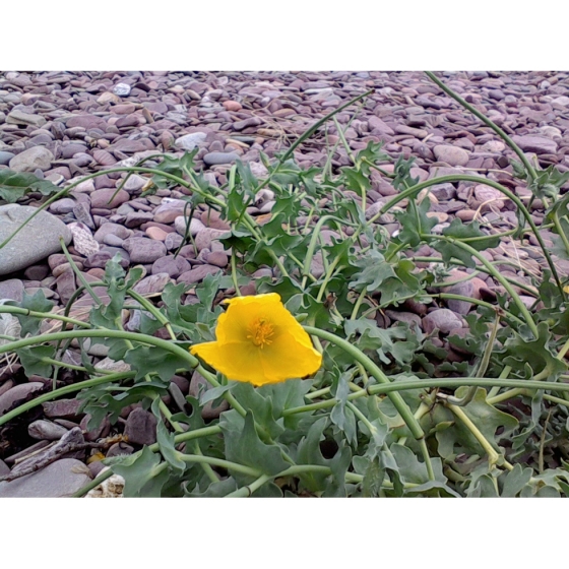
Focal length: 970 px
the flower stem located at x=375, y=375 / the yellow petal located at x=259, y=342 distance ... 6.8 centimeters
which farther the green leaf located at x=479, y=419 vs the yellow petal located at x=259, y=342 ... the green leaf
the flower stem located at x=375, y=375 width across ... 0.5 centimeters
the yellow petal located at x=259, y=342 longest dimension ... 6.9 centimeters
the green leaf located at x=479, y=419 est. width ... 4.5 centimeters
